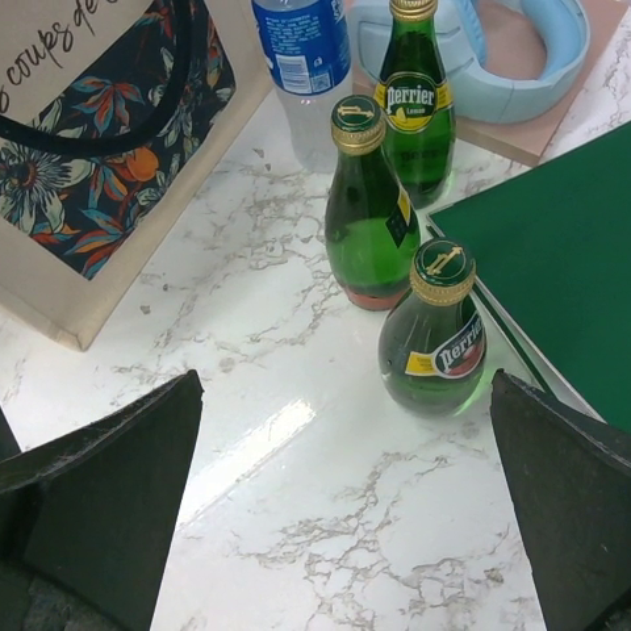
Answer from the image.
Relative to the gripper's fingertips, the more distant of the green-capped bottle seen at 372,233 and the bag seen at 54,213 is the bag.
Moving the bag seen at 54,213 over to the bottle cap seen at 442,276 requires a horizontal shift in the frame to the right.
the depth move for the bag seen at 54,213 to reach the bottle cap seen at 442,276, relative to the camera, is closer
